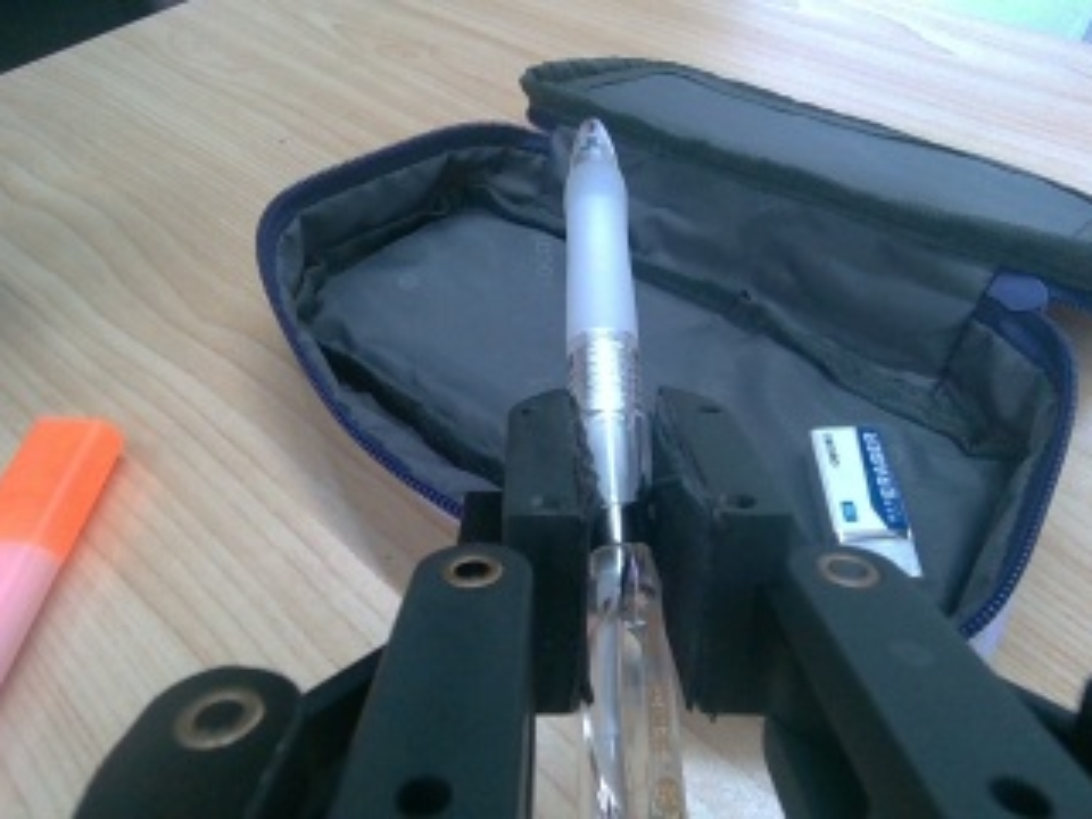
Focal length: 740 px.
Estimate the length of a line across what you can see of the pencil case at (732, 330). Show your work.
Physical size ≈ 21.3 cm
Endpoints: (263, 214), (1074, 415)
Size in pixels = √((1074 − 263)² + (415 − 214)²) = 836 px
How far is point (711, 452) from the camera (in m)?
0.085
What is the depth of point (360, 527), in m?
0.201
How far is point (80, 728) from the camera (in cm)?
17.0
